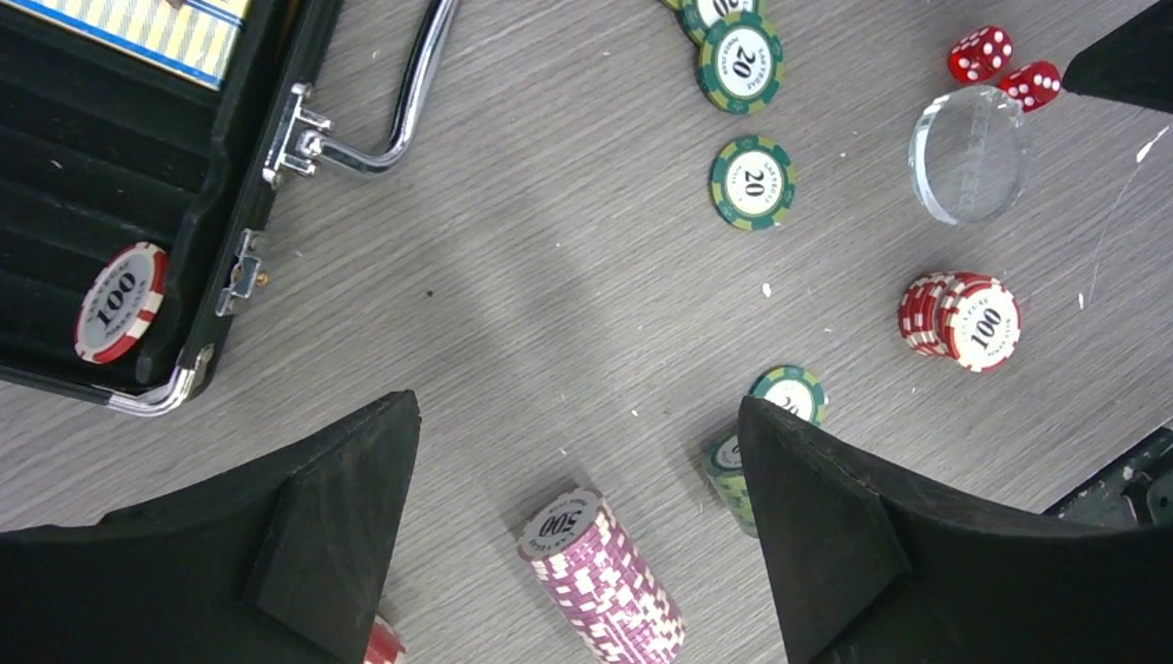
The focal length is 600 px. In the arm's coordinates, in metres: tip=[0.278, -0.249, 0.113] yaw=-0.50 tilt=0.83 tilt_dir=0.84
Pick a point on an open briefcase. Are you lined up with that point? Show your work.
Open briefcase: at (166, 195)
Spot straight below the gripper: (519, 363)
Offset right in the picture ≈ -0.119 m
Offset up in the picture ≈ 0.061 m
Picture right, in the arm's axes = (cos(yaw), sin(yaw)) = (cos(-0.50), sin(-0.50)) = (0.878, -0.479)
Picture up, in the arm's axes = (-sin(yaw), cos(yaw)) = (0.479, 0.878)
Move = offset right × picture right + offset up × picture up = -0.119 × (0.878, -0.479) + 0.061 × (0.479, 0.878) = (-0.075, 0.111) m
New position = tip + move = (0.278, -0.249) + (-0.075, 0.111) = (0.203, -0.138) m
Distance to move = √((-0.075)² + 0.111²) = 0.134 m
Lined up (within 0.02 m)? 0.134 ≥ 0.02, so no
